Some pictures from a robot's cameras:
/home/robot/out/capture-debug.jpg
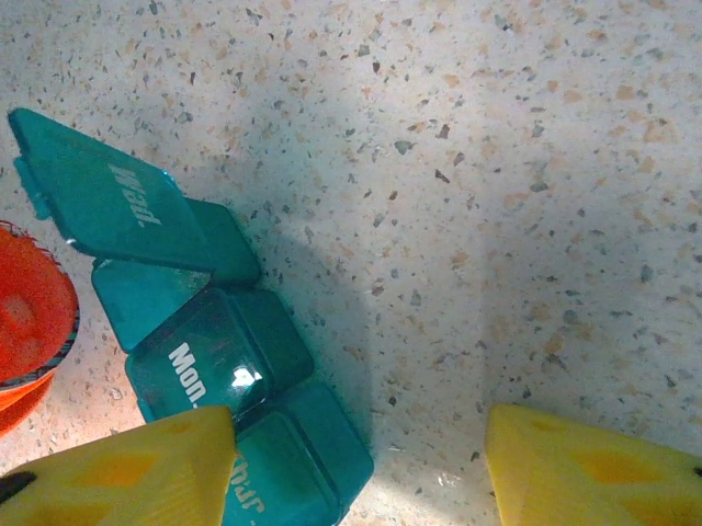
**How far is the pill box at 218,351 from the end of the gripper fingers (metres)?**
Approximately 0.036 m

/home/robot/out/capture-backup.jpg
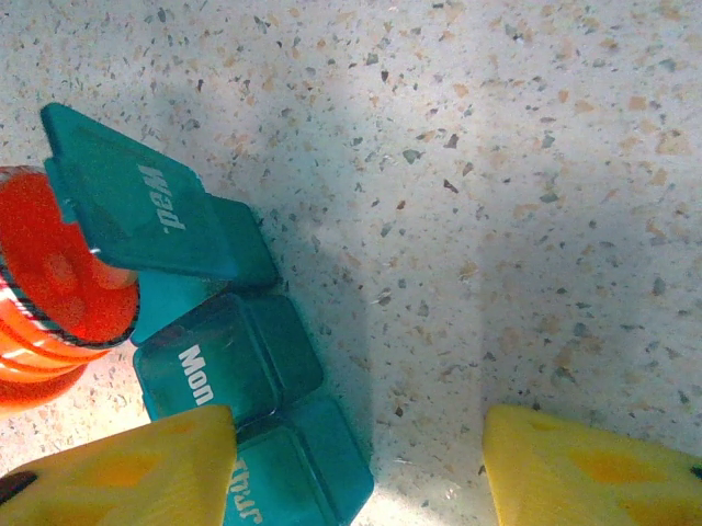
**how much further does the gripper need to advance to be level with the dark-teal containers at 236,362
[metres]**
Approximately 0.008 m

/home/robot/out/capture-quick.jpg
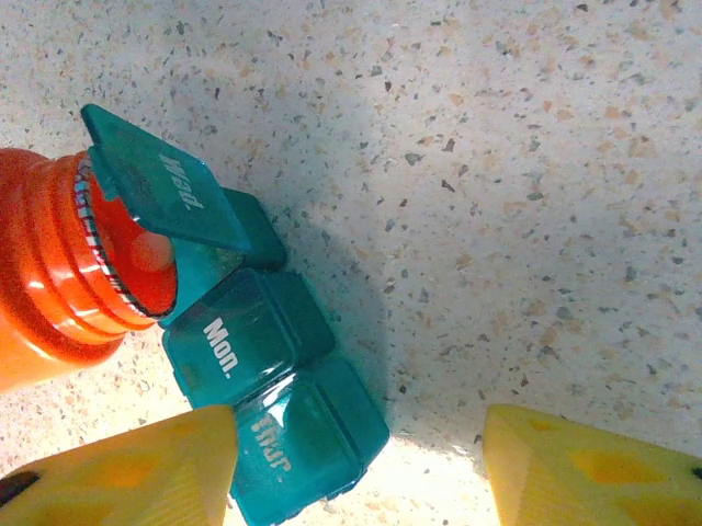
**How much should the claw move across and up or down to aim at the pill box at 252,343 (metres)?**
0.027 m to the left / 0.007 m up

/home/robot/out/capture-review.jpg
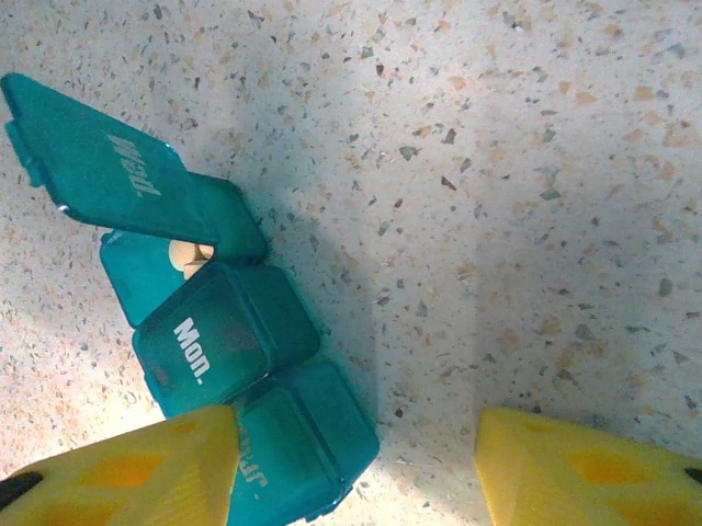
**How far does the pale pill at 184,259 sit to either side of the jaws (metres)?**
0.045 m to the left

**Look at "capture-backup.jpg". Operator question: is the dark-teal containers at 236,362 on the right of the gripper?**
No

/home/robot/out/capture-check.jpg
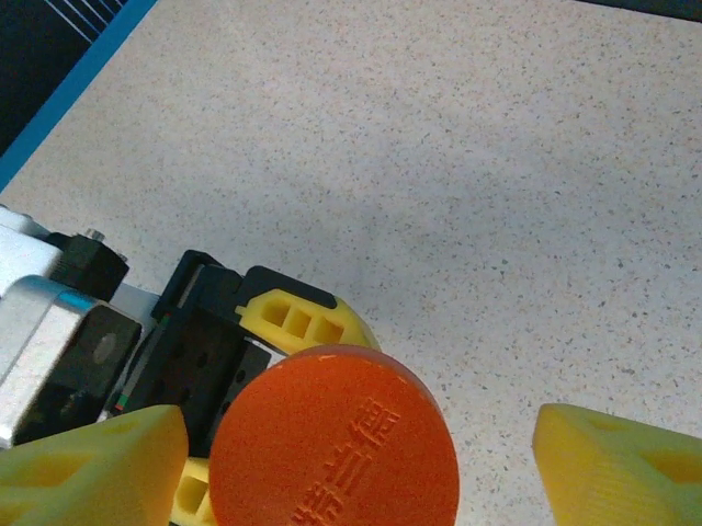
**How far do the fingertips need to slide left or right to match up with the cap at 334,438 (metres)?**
0.005 m to the left

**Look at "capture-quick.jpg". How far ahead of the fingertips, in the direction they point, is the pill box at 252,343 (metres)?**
Approximately 0.020 m

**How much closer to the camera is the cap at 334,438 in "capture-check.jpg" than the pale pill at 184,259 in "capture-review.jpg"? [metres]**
0.029 m

